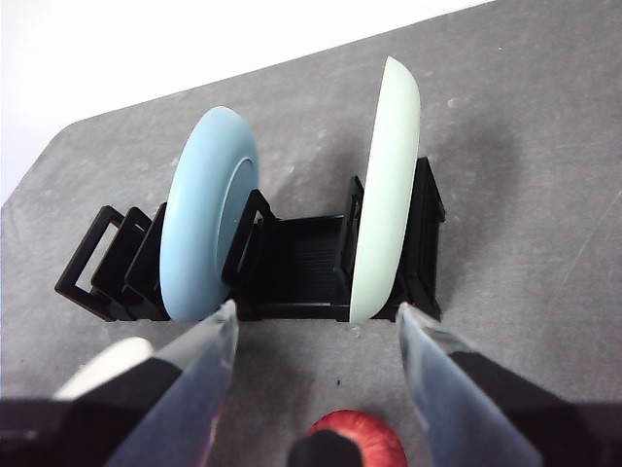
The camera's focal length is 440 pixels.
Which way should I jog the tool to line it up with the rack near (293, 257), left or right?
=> left
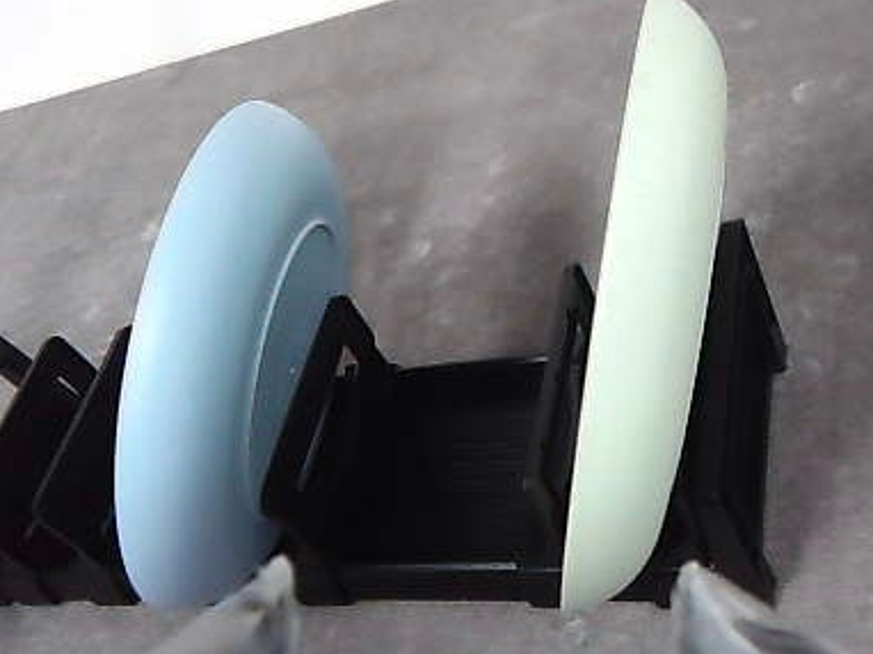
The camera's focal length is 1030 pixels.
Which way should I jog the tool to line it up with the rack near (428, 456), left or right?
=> left
